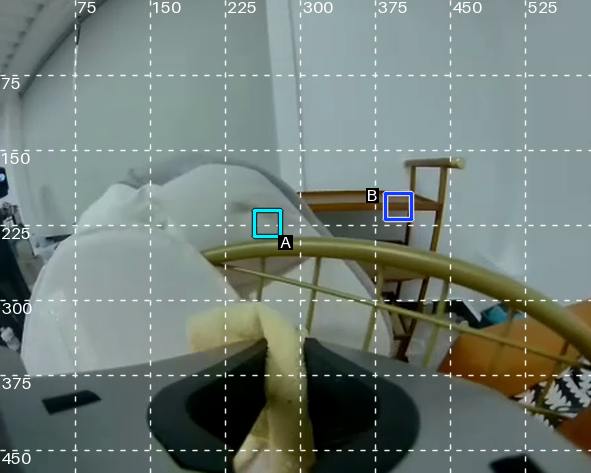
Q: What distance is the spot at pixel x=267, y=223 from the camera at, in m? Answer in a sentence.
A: Its depth is about 0.259 metres.
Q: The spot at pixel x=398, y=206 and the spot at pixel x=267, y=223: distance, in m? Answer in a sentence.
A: It's about 0.423 metres.
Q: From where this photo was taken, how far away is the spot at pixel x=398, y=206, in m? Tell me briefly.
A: Close to 0.523 metres.
